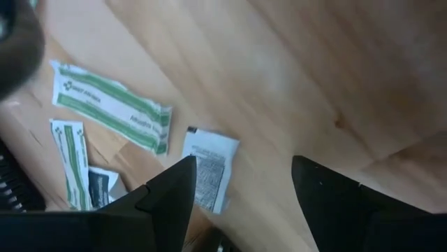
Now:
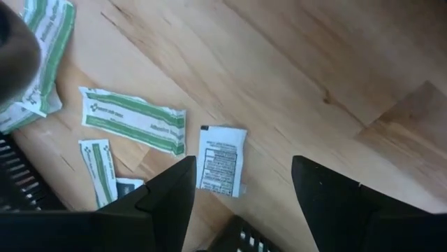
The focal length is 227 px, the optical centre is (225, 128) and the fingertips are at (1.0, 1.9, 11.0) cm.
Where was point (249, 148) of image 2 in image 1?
[239, 161]
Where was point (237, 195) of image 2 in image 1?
[218, 210]
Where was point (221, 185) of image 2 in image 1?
[202, 197]
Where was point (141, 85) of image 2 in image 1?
[124, 70]
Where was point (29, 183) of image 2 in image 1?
out of view
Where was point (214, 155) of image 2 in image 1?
[199, 162]
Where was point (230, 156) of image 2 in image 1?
[217, 166]
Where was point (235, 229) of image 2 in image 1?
[213, 243]
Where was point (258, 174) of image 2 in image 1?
[244, 190]
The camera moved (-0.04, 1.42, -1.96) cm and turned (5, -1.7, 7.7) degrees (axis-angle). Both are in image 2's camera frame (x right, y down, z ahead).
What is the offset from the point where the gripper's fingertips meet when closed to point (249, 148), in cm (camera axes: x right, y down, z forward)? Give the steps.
In image 1: (239, 161)
Lens distortion: small
Without the rotation = (239, 161) rotated by (-5, 1.7, -7.7) degrees = (252, 179)
Parallax in y = 179 - 148 = 31 px
Pixels from centre = 179 - 128 = 51 px
Depth = (focal length * move down - pixels from centre * move ahead) / parallax = (227 * 1.42 - 51 * (-1.96)) / 31 = (322.34 - (-99.96)) / 31 = 422.3 / 31 = 13.6 cm
Right of the camera = (x - centre x) * depth / focal length = (249 - 225) * 13.6 / 227 = 1.4 cm
Down from the camera = (y - centre y) * depth / focal length = (148 - 128) * 13.6 / 227 = 1.2 cm
Offset = (right, down, depth) - fingertips = (1.4, 1.2, 13.6) - (1.0, 1.9, 11.0) = (0.4, -0.7, 2.6) cm
If I closed now, would that point be between the fingertips? no
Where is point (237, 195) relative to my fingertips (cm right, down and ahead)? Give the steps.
In image 1: (218, 210)
Lens distortion: small
Without the rotation = (218, 210) rotated by (-5, 1.7, -7.7) degrees = (237, 233)
Parallax in y = 233 - 195 = 38 px
Pixels from centre = 233 - 128 = 105 px
Depth = (focal length * move down - pixels from centre * move ahead) / parallax = (227 * 1.42 - 105 * (-1.96)) / 38 = (322.34 - (-205.8)) / 38 = 528.14 / 38 = 13.9 cm
Right of the camera = (x - centre x) * depth / focal length = (237 - 225) * 13.9 / 227 = 0.7 cm
Down from the camera = (y - centre y) * depth / focal length = (195 - 128) * 13.9 / 227 = 4.1 cm
Offset = (right, down, depth) - fingertips = (0.7, 4.1, 13.9) - (1.0, 1.9, 11.0) = (-0.3, 2.2, 2.9) cm
If I closed now, would that point be between the fingertips? no
